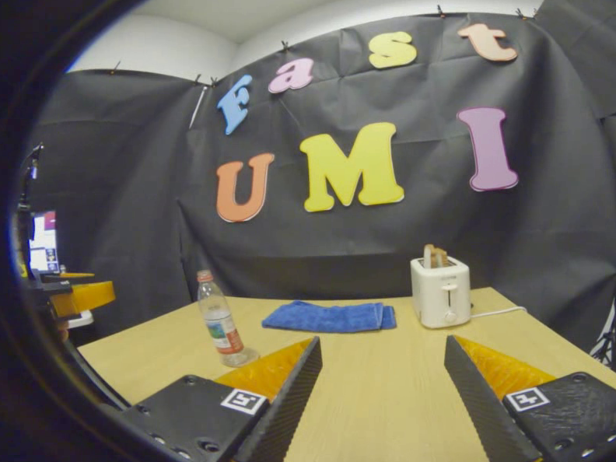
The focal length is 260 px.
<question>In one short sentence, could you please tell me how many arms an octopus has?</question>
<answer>An octopus has eight arms.</answer>
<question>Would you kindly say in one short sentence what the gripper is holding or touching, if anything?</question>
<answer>The gripper is open and isn't holding anything.</answer>
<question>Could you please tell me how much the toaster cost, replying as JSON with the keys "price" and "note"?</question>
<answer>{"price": null, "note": "The price can't be determined from the photo."}</answer>
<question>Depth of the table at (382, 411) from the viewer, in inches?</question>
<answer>11.1 inches.</answer>
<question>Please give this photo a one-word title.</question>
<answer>Workspace</answer>
